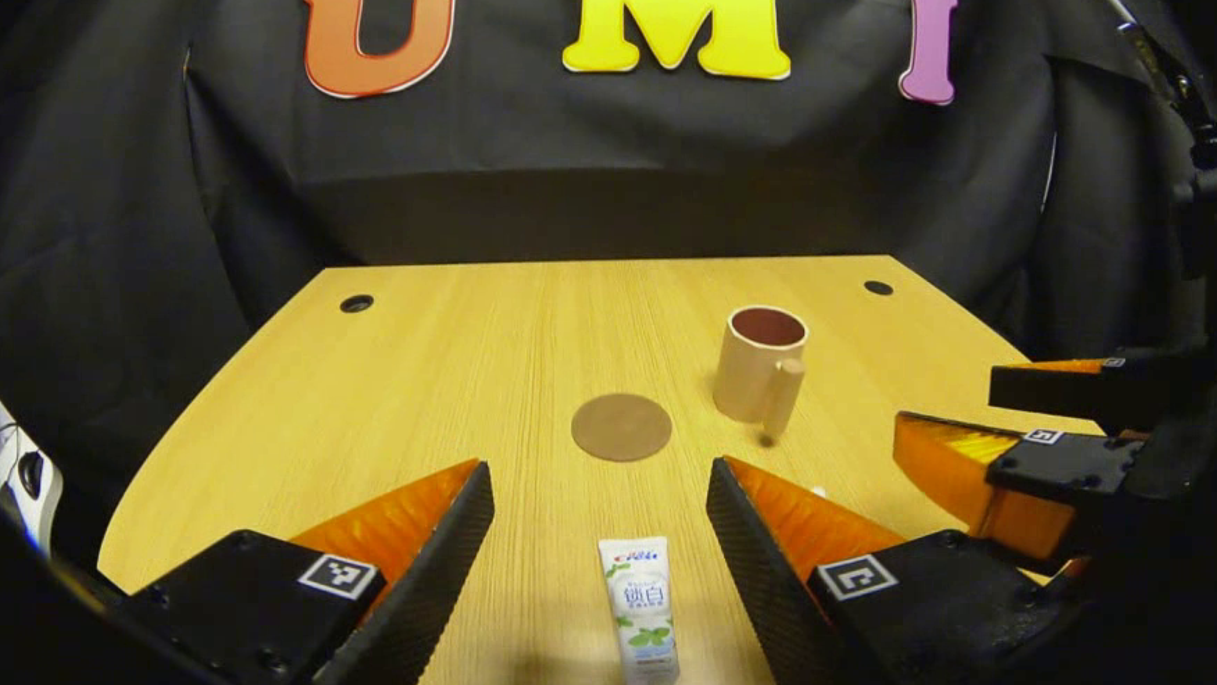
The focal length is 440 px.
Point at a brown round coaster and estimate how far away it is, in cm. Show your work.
Location: (623, 428)
Edge pixels: (571, 427), (673, 427)
Size in the image = 673 - 571 = 102 px
Real size: about 8.8 cm
Distance = focal length * real size / size in the image = 440 * 8.8 / 102 = 38.0 cm
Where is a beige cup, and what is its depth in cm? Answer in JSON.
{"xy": [759, 364], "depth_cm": 34.8}
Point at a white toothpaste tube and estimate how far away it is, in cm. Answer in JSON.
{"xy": [636, 613], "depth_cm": 20.6}
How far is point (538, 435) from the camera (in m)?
0.357
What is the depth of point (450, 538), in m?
0.096
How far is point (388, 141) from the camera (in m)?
0.561
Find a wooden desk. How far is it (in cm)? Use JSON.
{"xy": [448, 364], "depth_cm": 44.0}
